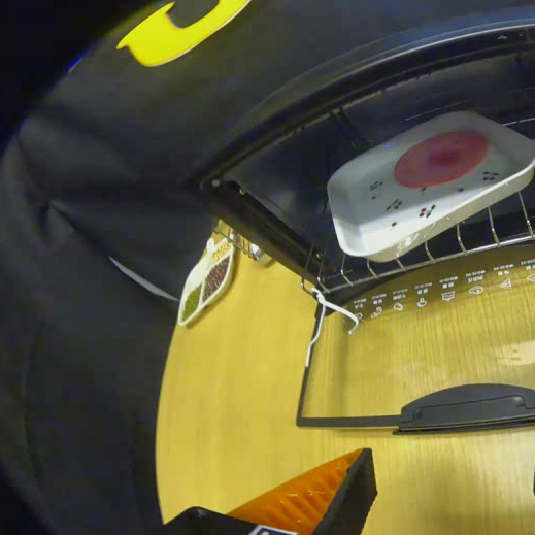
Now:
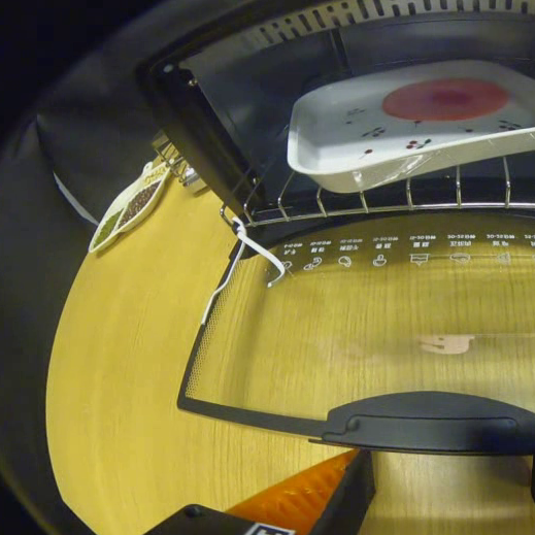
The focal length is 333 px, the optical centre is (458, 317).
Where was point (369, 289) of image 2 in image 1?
[422, 322]
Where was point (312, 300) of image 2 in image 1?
[383, 337]
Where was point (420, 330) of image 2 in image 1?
[463, 347]
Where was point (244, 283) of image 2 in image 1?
[330, 334]
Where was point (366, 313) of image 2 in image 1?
[424, 340]
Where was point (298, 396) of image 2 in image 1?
[383, 406]
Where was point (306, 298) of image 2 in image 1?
[378, 337]
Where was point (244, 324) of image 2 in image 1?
[334, 363]
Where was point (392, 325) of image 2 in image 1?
[444, 345]
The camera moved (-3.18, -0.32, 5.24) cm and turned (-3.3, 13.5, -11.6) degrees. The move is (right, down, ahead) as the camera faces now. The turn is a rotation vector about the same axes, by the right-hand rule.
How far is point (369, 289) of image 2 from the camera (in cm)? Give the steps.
Match in image 1: (422, 322)
Lens distortion: too large to triangulate
Depth by eye ≈ 18.0 cm
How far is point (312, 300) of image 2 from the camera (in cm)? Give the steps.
Match in image 1: (383, 337)
Lens distortion: too large to triangulate
Depth by eye ≈ 17.7 cm
